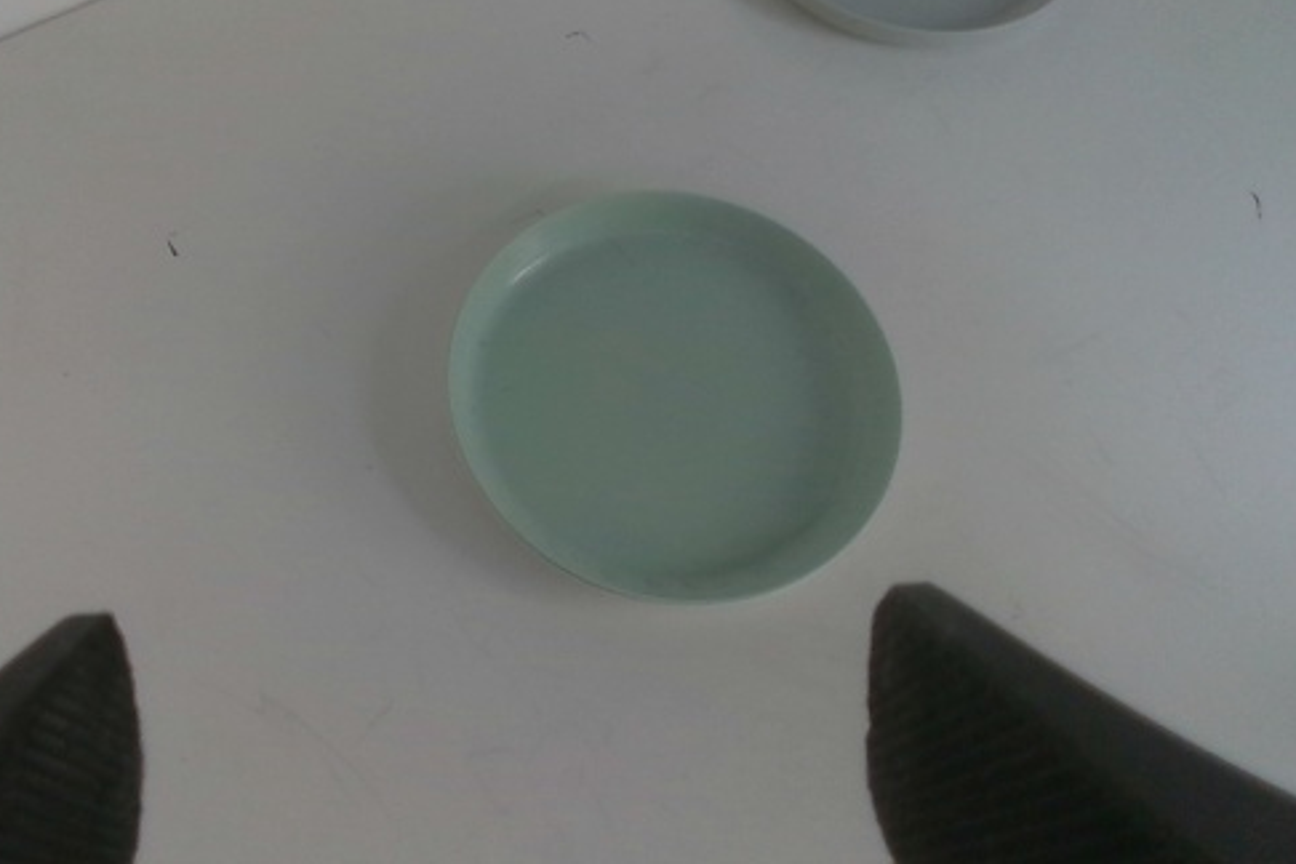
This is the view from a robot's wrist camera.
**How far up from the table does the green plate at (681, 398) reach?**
2.1 cm.

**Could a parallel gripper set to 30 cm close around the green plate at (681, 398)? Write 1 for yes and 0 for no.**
1

